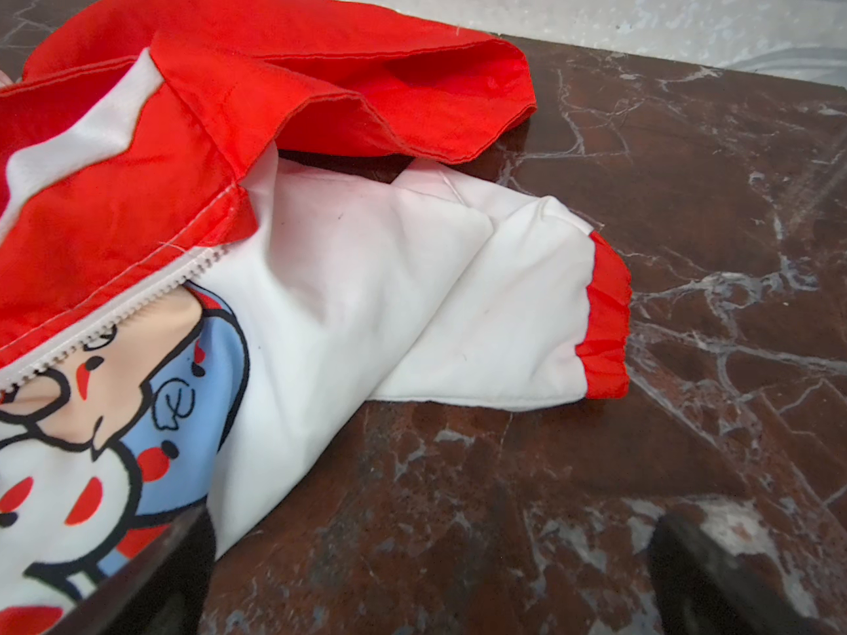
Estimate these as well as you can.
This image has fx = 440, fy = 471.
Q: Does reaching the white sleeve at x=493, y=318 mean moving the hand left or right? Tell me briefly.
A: The answer is right.
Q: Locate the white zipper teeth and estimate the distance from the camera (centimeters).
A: x=86, y=345, 14.9 centimeters
